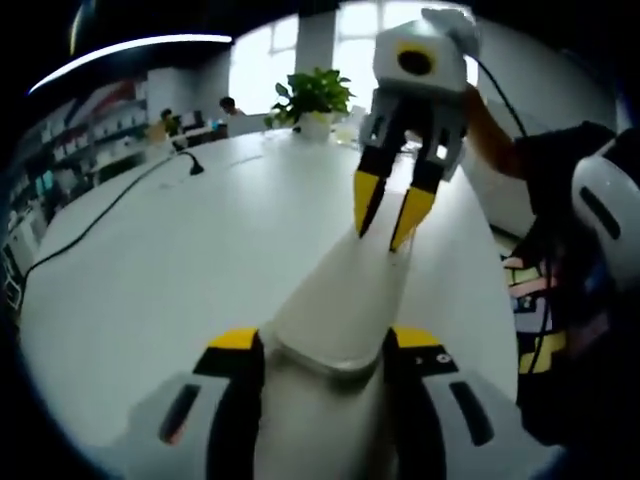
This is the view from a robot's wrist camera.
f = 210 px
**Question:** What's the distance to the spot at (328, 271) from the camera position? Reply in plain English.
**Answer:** The spot at (328, 271) appears at a camera distance of 14.0 centimeters.

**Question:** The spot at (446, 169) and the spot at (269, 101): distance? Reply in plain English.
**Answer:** The straight-line distance between the spot at (446, 169) and the spot at (269, 101) is 364.6 centimeters.

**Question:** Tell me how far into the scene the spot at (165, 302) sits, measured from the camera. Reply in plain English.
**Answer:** Measured from the camera, the spot at (165, 302) is 12.4 centimeters away.

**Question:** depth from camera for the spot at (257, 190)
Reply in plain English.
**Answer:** The distance from the camera to the spot at (257, 190) is 31.9 centimeters.

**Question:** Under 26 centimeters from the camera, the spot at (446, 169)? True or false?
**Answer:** true

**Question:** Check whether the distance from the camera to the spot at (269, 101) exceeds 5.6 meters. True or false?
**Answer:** false

